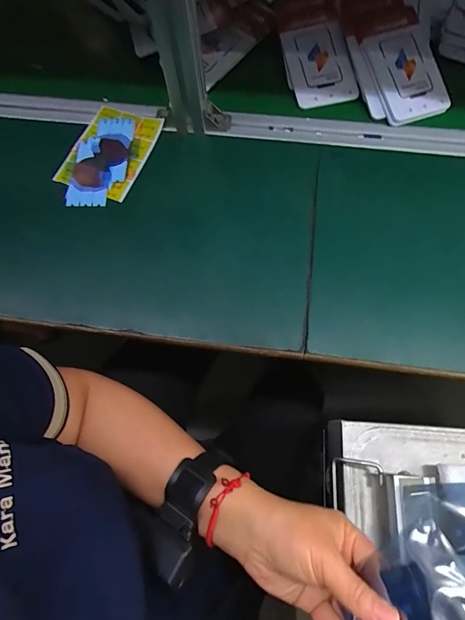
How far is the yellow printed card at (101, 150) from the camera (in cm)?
47.2
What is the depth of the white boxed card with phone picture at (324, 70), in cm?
49.8
